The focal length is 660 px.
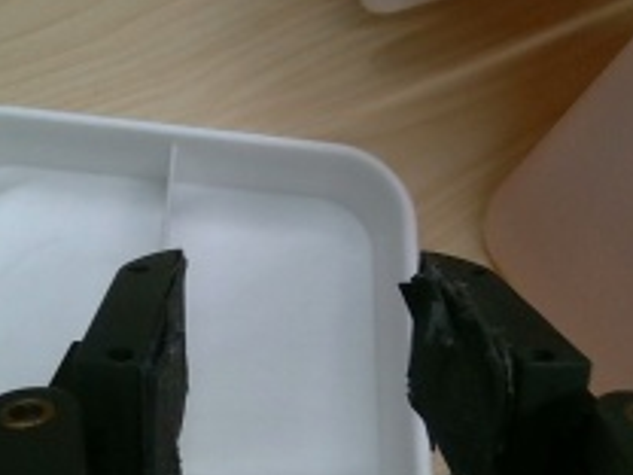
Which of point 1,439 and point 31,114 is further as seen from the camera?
point 31,114

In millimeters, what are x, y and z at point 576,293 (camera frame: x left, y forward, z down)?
(-79, 212, 18)

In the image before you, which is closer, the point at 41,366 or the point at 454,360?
the point at 454,360

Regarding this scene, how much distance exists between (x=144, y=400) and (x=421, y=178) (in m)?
0.200

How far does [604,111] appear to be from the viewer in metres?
0.178

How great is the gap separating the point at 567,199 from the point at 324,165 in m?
0.079

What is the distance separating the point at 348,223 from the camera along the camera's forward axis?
0.245 meters

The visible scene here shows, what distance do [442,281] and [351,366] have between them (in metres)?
0.125

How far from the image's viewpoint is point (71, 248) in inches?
8.54

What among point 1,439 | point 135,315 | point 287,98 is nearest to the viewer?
point 1,439

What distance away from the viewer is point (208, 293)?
8.67 inches

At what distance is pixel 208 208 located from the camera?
235 millimetres

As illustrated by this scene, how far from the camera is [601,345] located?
21.2 centimetres

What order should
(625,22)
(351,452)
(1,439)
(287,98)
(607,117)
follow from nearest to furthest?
(1,439) → (607,117) → (351,452) → (287,98) → (625,22)

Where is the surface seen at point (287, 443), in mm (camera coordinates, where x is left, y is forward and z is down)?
(9, 205, 65)

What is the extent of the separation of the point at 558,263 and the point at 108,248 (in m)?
0.146

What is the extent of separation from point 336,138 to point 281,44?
0.160 ft

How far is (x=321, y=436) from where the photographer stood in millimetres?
208

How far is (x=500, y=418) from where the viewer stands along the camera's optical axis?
0.078 meters

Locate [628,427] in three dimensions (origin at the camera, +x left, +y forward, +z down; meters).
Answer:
(-0.031, 0.069, 0.019)

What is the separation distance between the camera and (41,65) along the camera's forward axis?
9.70 inches

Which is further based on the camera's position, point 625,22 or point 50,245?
point 625,22

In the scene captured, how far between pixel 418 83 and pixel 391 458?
0.507 ft
